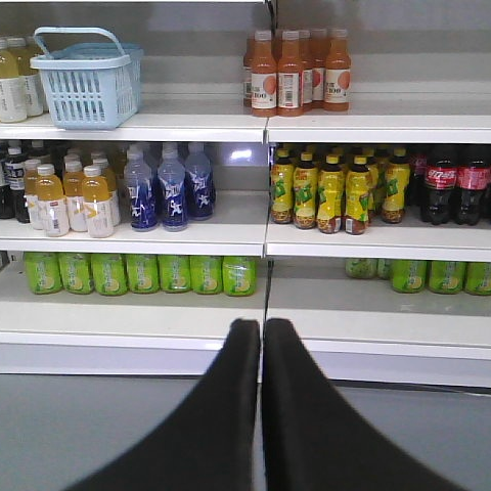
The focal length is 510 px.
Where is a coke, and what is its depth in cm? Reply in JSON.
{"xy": [472, 186], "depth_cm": 132.1}
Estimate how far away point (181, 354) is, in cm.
138.9
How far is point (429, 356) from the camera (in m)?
1.32
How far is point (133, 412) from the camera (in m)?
1.31
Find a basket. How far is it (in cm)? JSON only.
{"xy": [83, 83], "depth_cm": 110.5}
